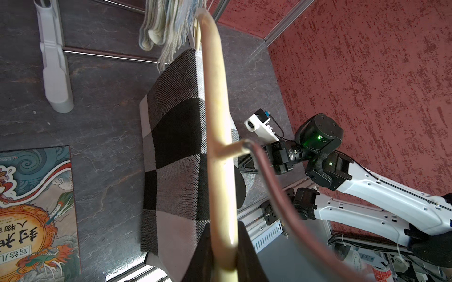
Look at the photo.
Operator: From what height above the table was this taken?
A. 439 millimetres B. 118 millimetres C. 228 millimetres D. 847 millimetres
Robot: A
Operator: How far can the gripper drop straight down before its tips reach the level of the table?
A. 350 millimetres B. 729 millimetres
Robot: A
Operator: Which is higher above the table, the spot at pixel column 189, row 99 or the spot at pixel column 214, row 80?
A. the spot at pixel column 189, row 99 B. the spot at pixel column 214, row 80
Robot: B
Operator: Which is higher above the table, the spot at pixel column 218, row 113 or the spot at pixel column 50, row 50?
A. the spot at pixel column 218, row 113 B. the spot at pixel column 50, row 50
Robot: A
